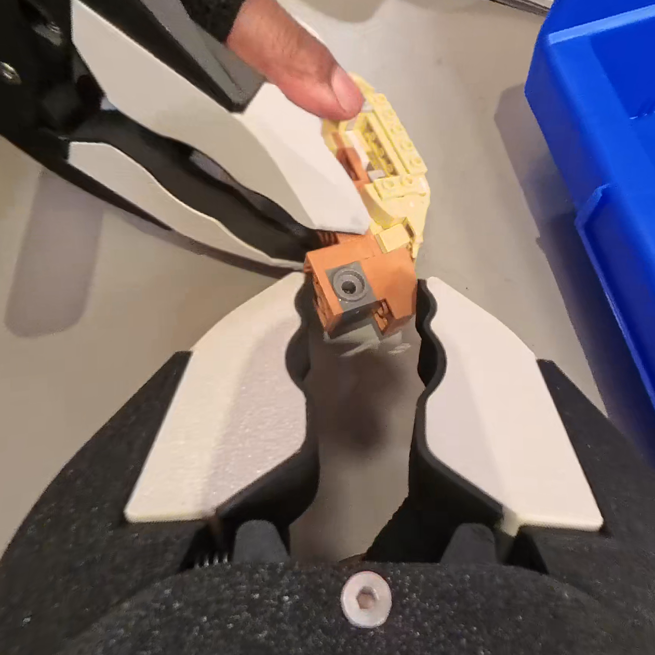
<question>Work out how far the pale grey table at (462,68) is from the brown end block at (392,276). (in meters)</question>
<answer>0.134 m.</answer>
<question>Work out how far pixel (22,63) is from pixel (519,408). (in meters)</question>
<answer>0.147 m.</answer>
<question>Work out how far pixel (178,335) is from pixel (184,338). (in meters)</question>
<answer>0.004 m.</answer>
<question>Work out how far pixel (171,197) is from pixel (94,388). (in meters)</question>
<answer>0.099 m.</answer>
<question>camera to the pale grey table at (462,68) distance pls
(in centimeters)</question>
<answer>19.8 cm.</answer>
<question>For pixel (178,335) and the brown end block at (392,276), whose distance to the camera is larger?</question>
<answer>Pixel (178,335).</answer>
